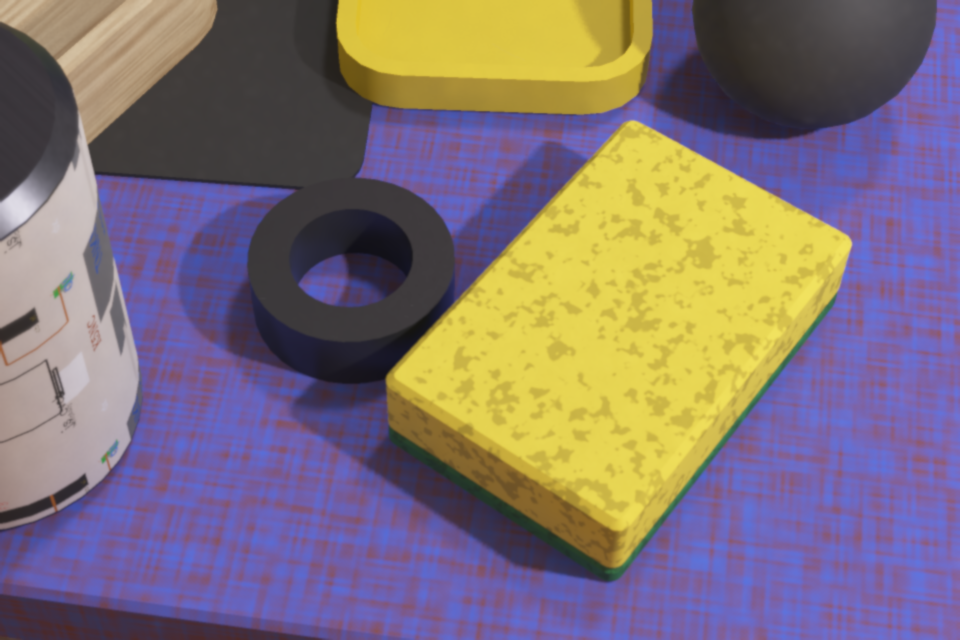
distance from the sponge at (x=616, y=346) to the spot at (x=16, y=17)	21.7cm
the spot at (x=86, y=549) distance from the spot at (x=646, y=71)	21.0cm
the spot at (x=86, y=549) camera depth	44.7cm
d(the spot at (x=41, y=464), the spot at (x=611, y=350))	13.8cm
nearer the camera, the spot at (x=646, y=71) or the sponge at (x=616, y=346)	the sponge at (x=616, y=346)
